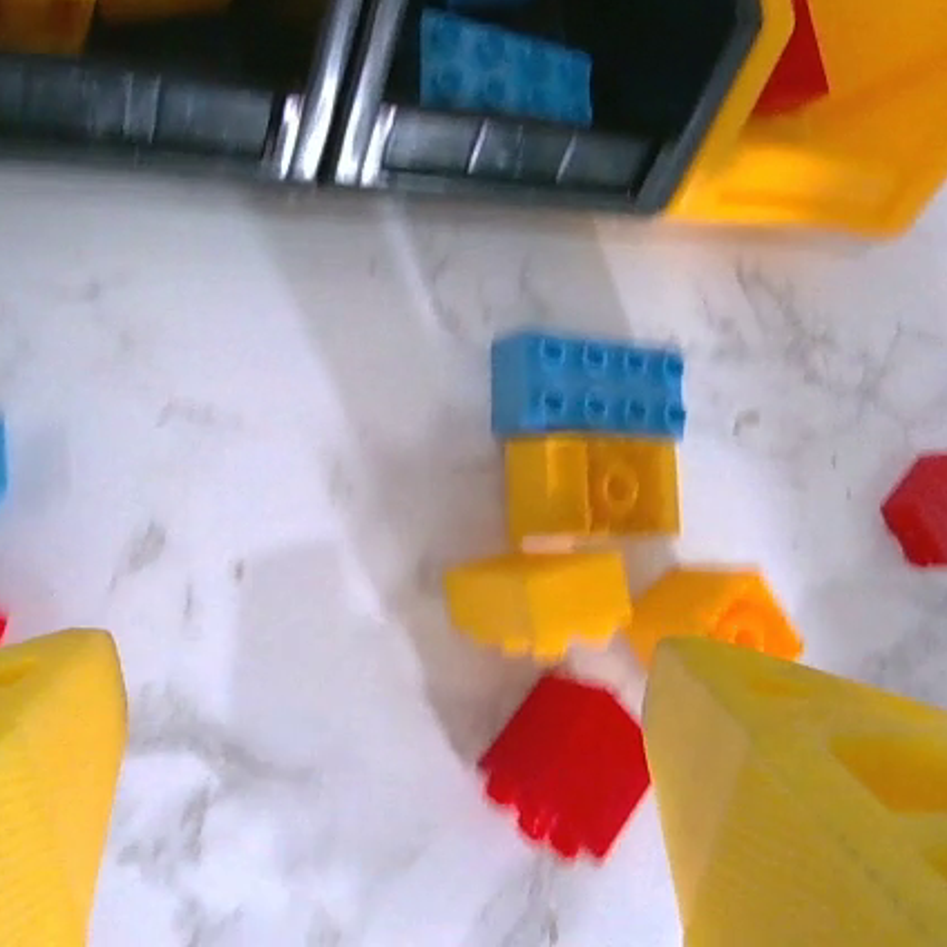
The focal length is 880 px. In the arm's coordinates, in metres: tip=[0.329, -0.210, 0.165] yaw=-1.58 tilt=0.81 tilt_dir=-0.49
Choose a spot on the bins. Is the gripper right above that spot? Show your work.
Bins: at (68, 99)
Going straight down, the gripper lands at: (136, 609)
Gap right in the picture ≈ -0.030 m
Gap up in the picture ≈ 0.119 m
Picture right, in the arm's axes = (cos(yaw), sin(yaw)) = (cos(-1.58), sin(-1.58)) = (-0.009, -1.000)
Picture up, in the arm's axes = (-sin(yaw), cos(yaw)) = (1.000, -0.009)
Move = gap right × picture right + gap up × picture up = -0.030 × (-0.009, -1.000) + 0.119 × (1.000, -0.009) = (0.119, 0.029) m
New position = tip + move = (0.329, -0.210) + (0.119, 0.029) = (0.448, -0.181) m
Distance to move = √(0.119² + 0.029²) = 0.122 m
Lined up (within 0.02 m)? 0.122 ≥ 0.02, so no
